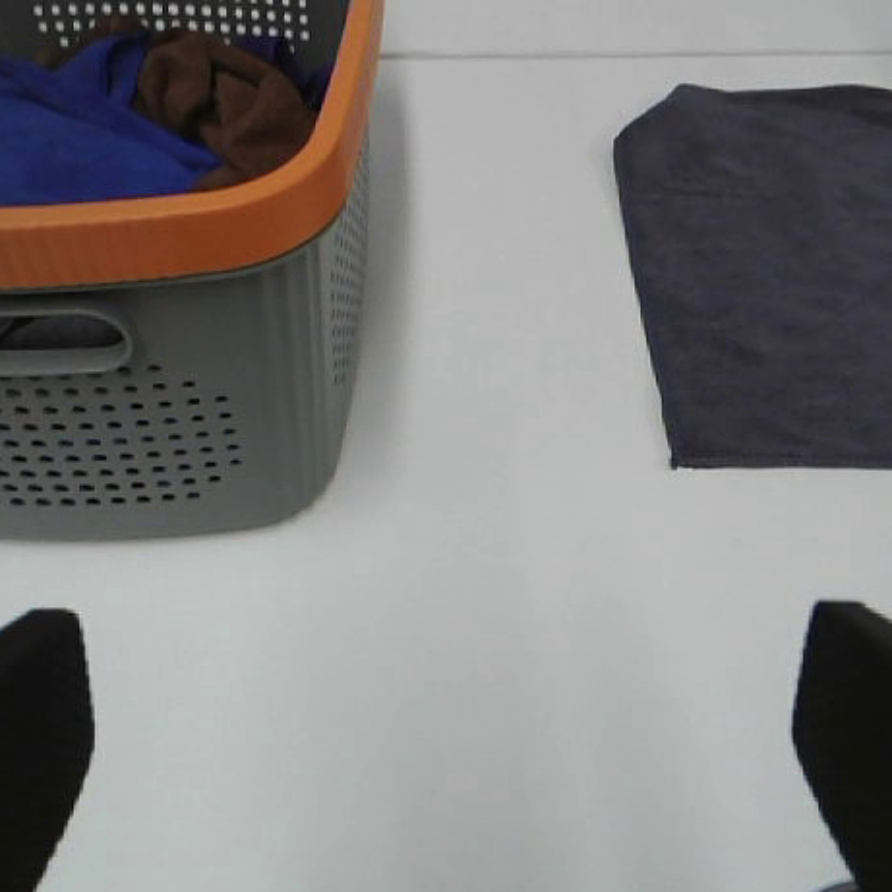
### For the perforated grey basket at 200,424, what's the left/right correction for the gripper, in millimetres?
left: 91 mm

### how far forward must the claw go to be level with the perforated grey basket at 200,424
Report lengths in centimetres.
24.6 cm

